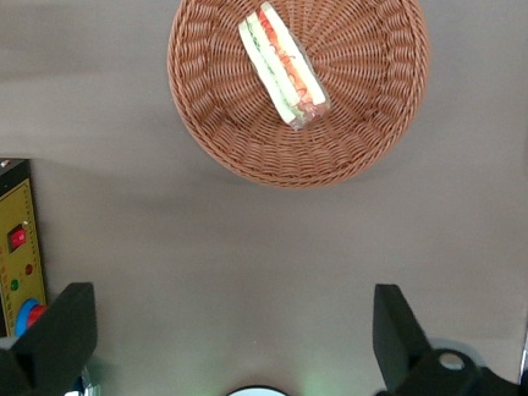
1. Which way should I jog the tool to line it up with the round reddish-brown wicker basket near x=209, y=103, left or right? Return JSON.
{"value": "left"}
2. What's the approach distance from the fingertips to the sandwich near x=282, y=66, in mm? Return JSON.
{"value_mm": 347}
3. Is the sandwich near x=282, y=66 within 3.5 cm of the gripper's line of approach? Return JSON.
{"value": false}
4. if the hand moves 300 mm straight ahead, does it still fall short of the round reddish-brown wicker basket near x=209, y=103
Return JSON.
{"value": true}
